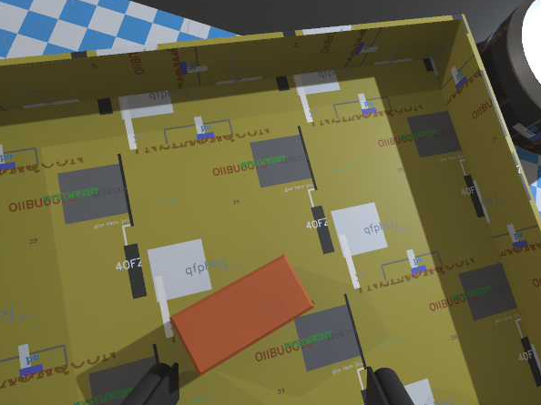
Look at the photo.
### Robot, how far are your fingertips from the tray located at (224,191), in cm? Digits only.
8.8

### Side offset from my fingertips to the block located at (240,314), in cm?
left 1.1

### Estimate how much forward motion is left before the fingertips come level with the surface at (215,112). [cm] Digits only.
4.8

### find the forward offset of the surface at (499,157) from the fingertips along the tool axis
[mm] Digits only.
45

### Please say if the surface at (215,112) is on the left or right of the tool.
left

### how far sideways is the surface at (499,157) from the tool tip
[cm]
right 10.9

